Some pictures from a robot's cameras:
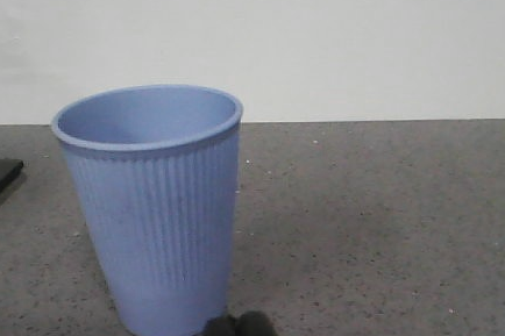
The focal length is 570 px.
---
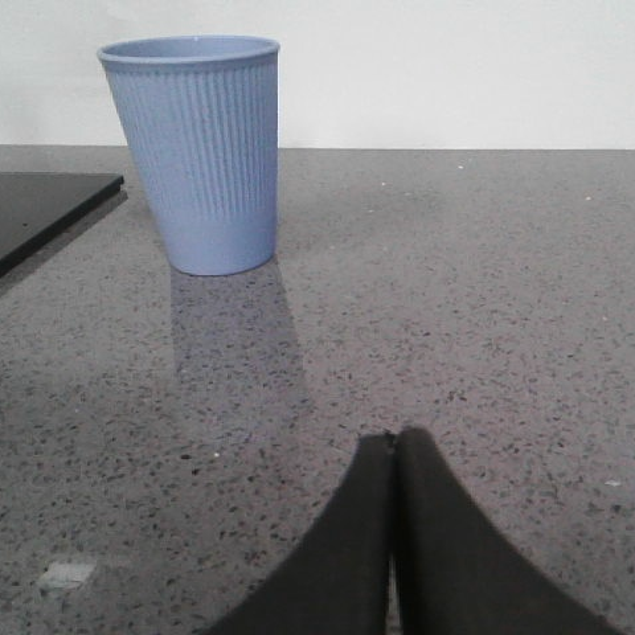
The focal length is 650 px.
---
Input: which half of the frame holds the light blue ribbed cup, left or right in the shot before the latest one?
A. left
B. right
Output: A.
